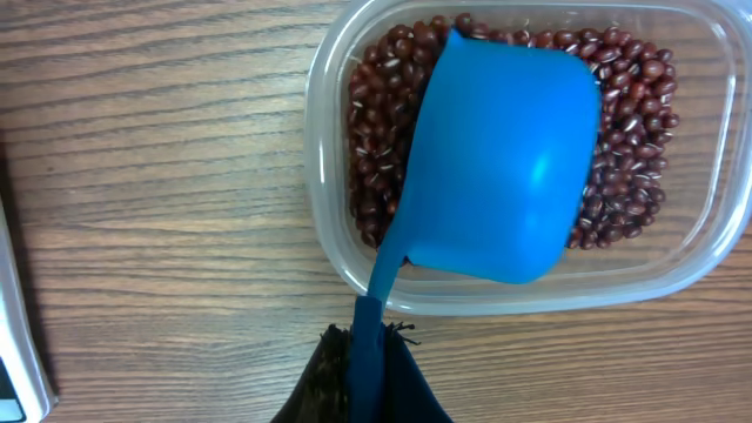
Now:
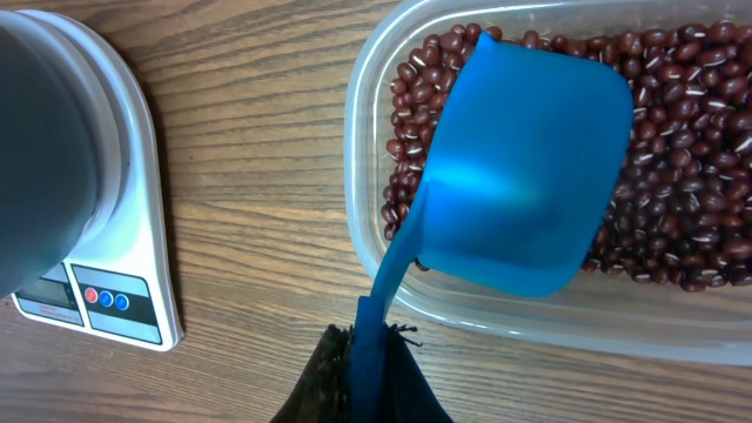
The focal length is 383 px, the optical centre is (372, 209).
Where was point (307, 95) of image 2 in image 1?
[215, 87]
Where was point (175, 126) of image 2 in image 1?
[18, 128]
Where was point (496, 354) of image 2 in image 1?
[436, 334]
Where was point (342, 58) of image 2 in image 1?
[258, 45]
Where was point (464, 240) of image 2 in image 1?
[453, 228]
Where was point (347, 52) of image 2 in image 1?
[263, 39]
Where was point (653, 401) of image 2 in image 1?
[560, 343]
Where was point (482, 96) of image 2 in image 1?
[456, 87]
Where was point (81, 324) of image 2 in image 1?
out of view
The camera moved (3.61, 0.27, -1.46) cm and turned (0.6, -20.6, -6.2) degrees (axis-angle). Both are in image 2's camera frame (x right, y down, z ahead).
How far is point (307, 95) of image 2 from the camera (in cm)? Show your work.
In image 1: (215, 87)
Lens distortion: small
Corrected for the turn = (215, 87) rotated by (-0.6, 20.6, 6.2) degrees = (373, 92)
Parallax in x = 373 − 307 = 66 px
Pixels from centre = 373 − 372 = 1 px
Depth = (focal length × move right − pixels from centre × move ahead) ÷ parallax = (383 × 3.61 − 1 × (-1.46)) ÷ 66 = (1382.63 − (-1.46)) ÷ 66 = 1384.09 ÷ 66 = 21.0 cm
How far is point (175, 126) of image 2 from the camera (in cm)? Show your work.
In image 1: (18, 128)
Lens distortion: small
Corrected for the turn = (18, 128) rotated by (-0.6, 20.6, 6.2) degrees = (224, 125)
Parallax in x = 224 − 175 = 49 px
Pixels from centre = 224 − 372 = -148 px
Depth = (focal length × move right − pixels from centre × move ahead) ÷ parallax = (383 × 3.61 − (-148) × (-1.46)) ÷ 49 = (1382.63 − 216.08) ÷ 49 = 1166.55 ÷ 49 = 23.8 cm
